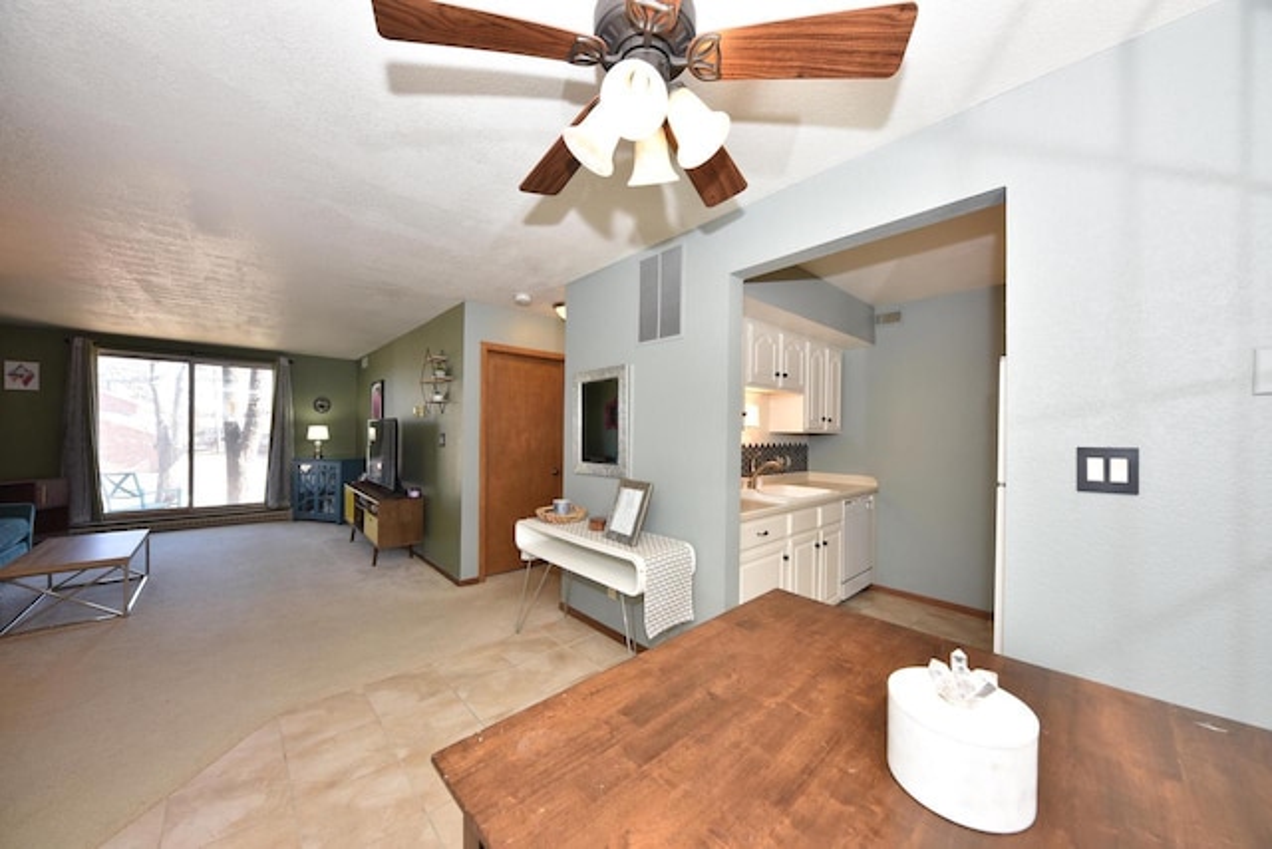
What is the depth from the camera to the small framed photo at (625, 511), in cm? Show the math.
Edges: (638, 480), (619, 542)
Actual size parallel to the image plane ~ 35.7 cm
Size in the image = sqrt((638 - 619)**2 + (542 - 480)**2) = 65 px
Focal length ~ 450 px
Distance from the camera = focal length * actual size / size in the image = 450 * 35.7 / 65 = 247.2 cm
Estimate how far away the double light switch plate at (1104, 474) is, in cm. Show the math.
Edges: (1076, 471), (1139, 471)
Actual size parallel to the image plane ~ 17.9 cm
Size in the image = 1139 - 1076 = 63 px
Distance from the camera = focal length * actual size / size in the image = 450 * 17.9 / 63 = 127.9 cm
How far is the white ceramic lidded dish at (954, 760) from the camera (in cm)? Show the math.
Edges: (996, 684), (996, 834)
Actual size parallel to the image plane ~ 19.6 cm
Size in the image = 834 - 684 = 150 px
Distance from the camera = focal length * actual size / size in the image = 450 * 19.6 / 150 = 58.8 cm
